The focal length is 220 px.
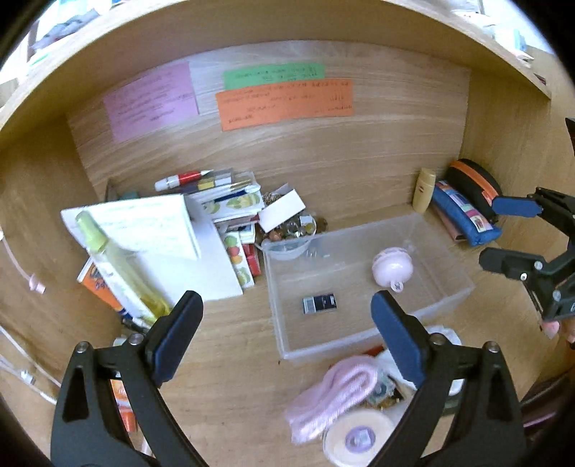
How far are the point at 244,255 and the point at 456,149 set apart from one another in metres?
0.529

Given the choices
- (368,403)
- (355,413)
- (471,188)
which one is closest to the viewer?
(355,413)

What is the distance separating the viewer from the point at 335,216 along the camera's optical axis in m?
0.442

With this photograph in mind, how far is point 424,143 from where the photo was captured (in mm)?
373

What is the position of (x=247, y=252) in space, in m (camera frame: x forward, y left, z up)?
(0.313, 0.058, -0.029)

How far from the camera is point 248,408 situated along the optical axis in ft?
0.666

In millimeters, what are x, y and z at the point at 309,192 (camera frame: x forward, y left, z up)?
(396, -39, 74)

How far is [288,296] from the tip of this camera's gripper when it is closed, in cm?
20.4

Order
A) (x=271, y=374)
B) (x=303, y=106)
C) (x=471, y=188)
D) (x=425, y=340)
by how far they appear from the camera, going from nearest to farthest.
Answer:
(x=425, y=340) → (x=271, y=374) → (x=303, y=106) → (x=471, y=188)

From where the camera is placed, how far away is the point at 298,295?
325mm

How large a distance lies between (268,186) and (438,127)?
1.255ft

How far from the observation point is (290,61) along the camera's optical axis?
0.245m

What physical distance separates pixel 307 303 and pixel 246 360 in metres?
0.118

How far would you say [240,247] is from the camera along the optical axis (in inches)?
11.73

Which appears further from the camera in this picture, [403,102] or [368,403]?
[403,102]

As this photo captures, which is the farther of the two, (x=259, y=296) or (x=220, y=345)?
(x=259, y=296)

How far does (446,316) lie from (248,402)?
0.306m

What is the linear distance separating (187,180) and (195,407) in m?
0.317

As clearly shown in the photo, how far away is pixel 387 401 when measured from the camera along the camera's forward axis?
17.8cm

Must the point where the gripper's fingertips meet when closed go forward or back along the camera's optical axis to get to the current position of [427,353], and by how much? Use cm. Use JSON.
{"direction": "back", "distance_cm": 7.1}

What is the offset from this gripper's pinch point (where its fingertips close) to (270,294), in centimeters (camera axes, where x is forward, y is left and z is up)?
(11.6, 1.9, -3.6)

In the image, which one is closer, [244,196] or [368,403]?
[368,403]

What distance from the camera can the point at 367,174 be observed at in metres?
0.398

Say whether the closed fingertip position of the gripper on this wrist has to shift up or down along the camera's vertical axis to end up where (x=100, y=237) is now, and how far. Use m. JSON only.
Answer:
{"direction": "up", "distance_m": 0.029}

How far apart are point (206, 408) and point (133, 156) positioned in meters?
0.381

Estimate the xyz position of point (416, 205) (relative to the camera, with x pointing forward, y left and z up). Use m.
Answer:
(0.434, -0.290, 0.060)

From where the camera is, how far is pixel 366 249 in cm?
34.6
